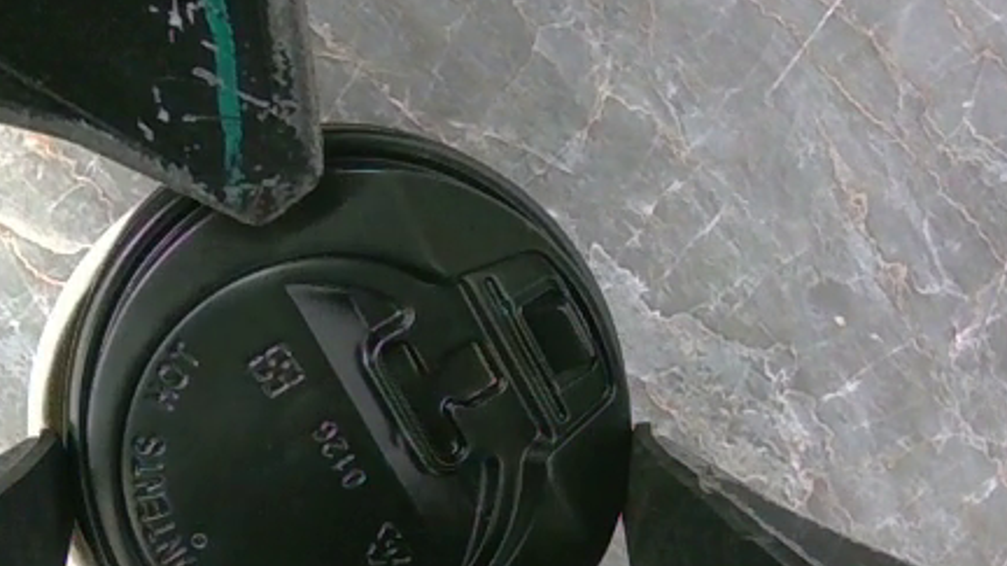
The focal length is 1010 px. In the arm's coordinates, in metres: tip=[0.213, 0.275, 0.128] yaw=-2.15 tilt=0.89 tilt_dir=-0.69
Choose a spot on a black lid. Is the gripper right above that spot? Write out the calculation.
Black lid: at (343, 373)
Where the gripper would land: (345, 456)
Offset right in the picture ≈ -0.001 m
Offset up in the picture ≈ 0.012 m
Picture right, in the arm's axes = (cos(yaw), sin(yaw)) = (cos(-2.15), sin(-2.15)) = (-0.547, -0.837)
Picture up, in the arm's axes = (-sin(yaw), cos(yaw)) = (0.837, -0.547)
Move = offset right × picture right + offset up × picture up = -0.001 × (-0.547, -0.837) + 0.012 × (0.837, -0.547) = (0.011, -0.006) m
Target = tip + move = (0.213, 0.275) + (0.011, -0.006) = (0.224, 0.269) m
Distance to move = √(0.011² + (-0.006)²) = 0.013 m
Lined up (within 0.02 m)? 0.013 < 0.02, so yes
